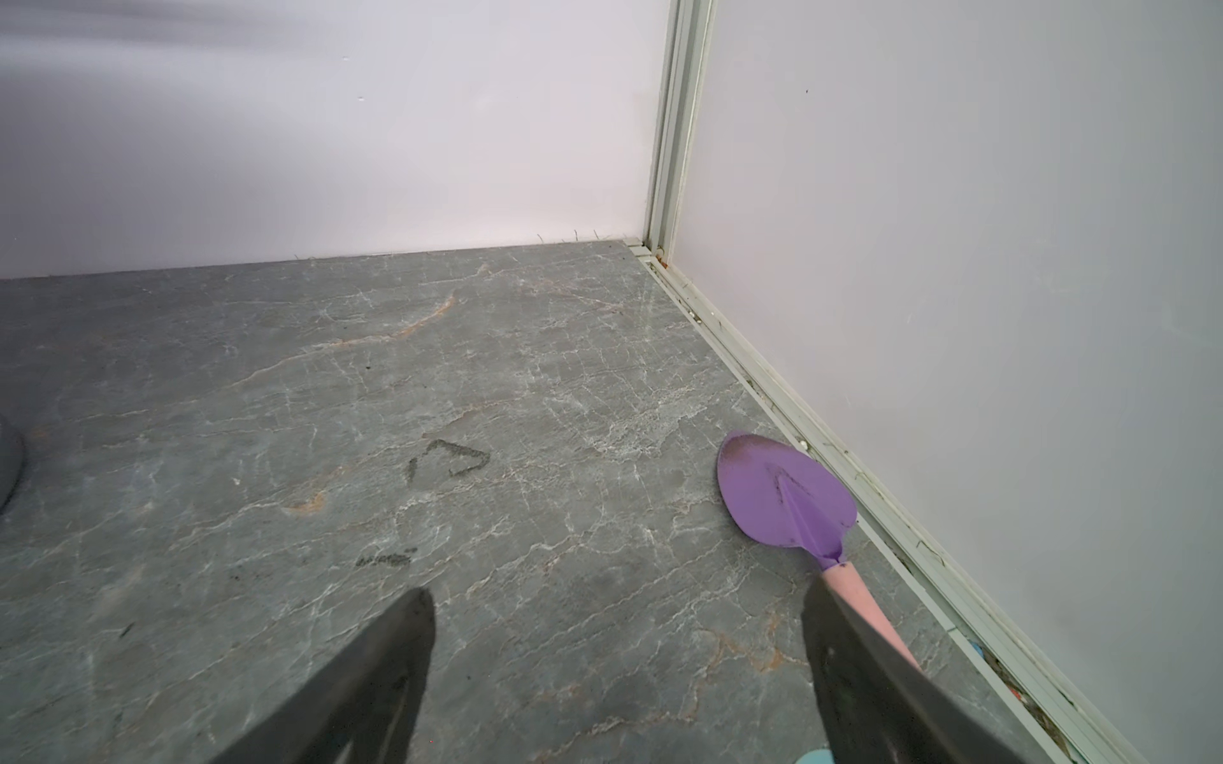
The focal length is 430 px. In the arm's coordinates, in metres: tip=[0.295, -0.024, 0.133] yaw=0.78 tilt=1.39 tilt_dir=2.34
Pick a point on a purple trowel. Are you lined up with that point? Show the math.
Purple trowel: at (787, 500)
Spot straight below the gripper: below the image
Offset right in the image ~ 0.106 m
Offset up in the image ~ 0.107 m
Image right, in the arm's axes = (cos(yaw), sin(yaw)) = (cos(0.78), sin(0.78)) = (0.711, 0.703)
Image up, in the arm's axes = (-sin(yaw), cos(yaw)) = (-0.703, 0.711)
Move = offset right * image right + offset up * image up = 0.106 * (0.711, 0.703) + 0.107 * (-0.703, 0.711) = (0.000, 0.151) m
New position = tip + move = (0.295, -0.024) + (0.000, 0.151) = (0.295, 0.127) m
Length of the move = sqrt(0.000**2 + 0.151**2) = 0.151 m
Lined up (within 0.02 m)? 0.151 >= 0.02, so no
